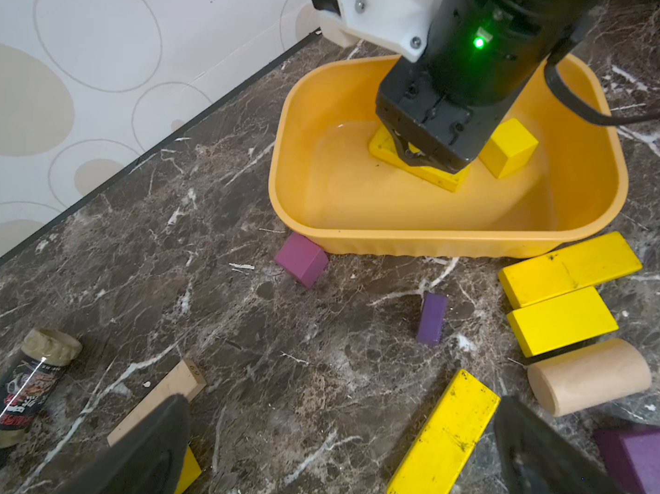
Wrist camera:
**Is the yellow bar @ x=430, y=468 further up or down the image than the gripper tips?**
down

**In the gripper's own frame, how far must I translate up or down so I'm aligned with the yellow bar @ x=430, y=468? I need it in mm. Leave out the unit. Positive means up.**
-126

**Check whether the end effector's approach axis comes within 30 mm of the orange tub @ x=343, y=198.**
yes

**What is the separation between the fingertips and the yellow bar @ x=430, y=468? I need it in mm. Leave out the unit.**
147

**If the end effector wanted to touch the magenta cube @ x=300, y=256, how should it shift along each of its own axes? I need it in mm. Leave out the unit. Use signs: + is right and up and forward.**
-33, -42, 157

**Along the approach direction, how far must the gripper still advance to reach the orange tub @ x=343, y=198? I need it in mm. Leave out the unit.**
218

